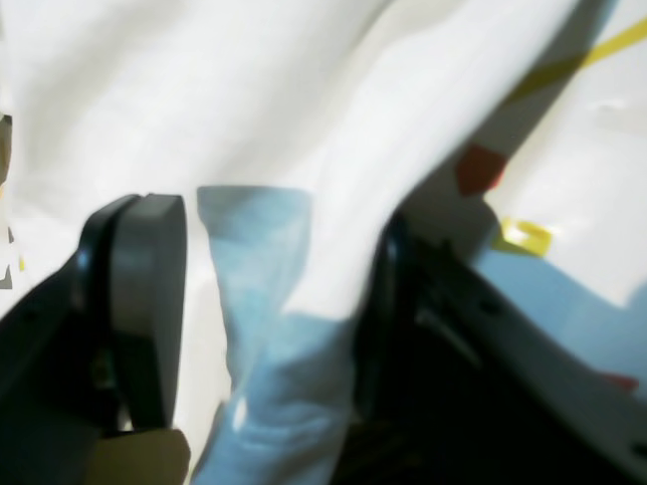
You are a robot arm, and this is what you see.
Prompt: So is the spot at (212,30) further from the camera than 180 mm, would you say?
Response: no

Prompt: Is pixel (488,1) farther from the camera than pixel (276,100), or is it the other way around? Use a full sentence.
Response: Between pixel (488,1) and pixel (276,100), the one lying at greater depth is pixel (276,100).

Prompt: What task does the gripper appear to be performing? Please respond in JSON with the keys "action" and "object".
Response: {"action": "gripping", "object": "fabric"}

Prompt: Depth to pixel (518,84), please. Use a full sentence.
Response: The estimated depth of pixel (518,84) from the camera is 95 mm.

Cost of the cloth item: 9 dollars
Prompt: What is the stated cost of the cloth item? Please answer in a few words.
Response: 9 dollars.

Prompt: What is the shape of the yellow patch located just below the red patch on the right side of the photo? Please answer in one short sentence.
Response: The yellow patch is roughly rectangular.

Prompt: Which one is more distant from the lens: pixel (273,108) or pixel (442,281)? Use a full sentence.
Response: Out of pixel (273,108) and pixel (442,281), the one further from the camera is pixel (273,108).

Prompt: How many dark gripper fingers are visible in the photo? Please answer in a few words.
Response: Two gripper fingers.

